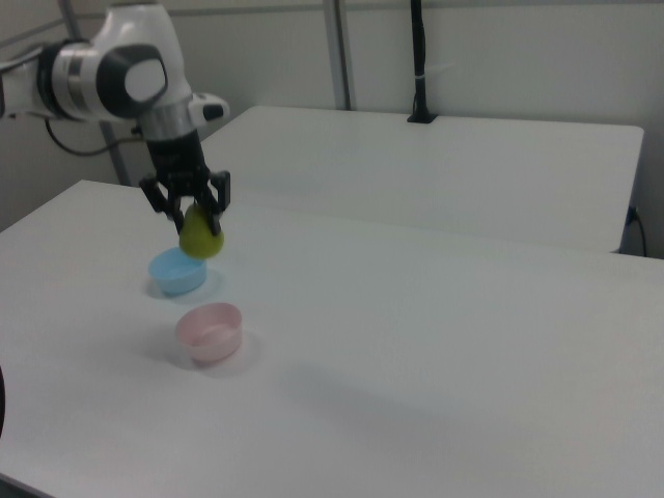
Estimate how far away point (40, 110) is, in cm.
80.5
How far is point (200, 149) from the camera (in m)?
0.94
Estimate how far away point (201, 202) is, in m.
0.96
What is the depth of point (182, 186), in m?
0.96
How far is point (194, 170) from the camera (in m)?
0.94
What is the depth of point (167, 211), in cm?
99.3
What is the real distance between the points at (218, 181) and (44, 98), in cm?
25.8
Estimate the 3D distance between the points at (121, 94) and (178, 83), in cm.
11.9
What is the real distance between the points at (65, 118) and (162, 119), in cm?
12.3
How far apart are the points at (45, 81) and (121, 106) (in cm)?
10.4
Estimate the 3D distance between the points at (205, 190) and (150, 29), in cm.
26.0
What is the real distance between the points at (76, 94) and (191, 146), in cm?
18.5
